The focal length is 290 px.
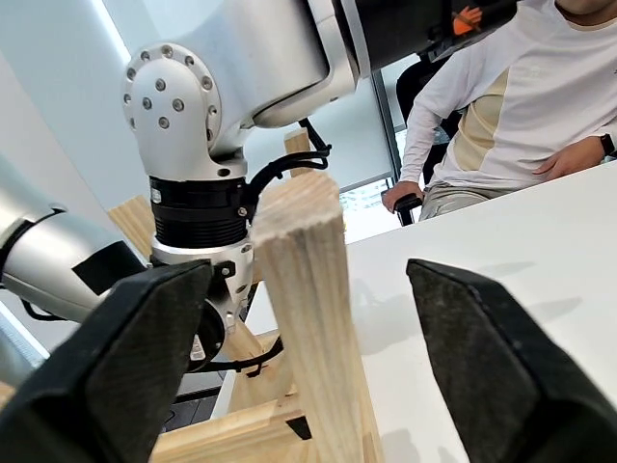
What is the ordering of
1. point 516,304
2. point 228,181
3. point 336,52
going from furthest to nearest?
point 228,181, point 336,52, point 516,304

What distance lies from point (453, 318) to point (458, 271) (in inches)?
0.51

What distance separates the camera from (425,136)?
39.02 inches

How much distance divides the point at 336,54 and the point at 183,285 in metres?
0.121

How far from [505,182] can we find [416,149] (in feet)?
0.969

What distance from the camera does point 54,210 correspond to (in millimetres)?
233

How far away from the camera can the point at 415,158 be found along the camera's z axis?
1.019m

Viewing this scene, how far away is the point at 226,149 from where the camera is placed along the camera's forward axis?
6.94 inches

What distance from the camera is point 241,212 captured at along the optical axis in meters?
0.201

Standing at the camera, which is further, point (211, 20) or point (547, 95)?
point (547, 95)

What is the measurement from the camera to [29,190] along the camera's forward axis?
225mm

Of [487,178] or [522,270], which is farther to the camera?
[487,178]

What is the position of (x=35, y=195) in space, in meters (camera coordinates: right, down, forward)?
(-0.214, -0.042, 0.228)

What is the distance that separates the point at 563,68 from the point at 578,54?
4.0 cm

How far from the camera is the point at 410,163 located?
103.0cm

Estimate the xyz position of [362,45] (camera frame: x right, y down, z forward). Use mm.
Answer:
(24, -92, 133)

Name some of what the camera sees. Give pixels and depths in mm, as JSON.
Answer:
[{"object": "upright leg", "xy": [308, 288], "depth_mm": 82}]

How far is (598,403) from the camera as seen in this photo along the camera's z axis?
43 millimetres
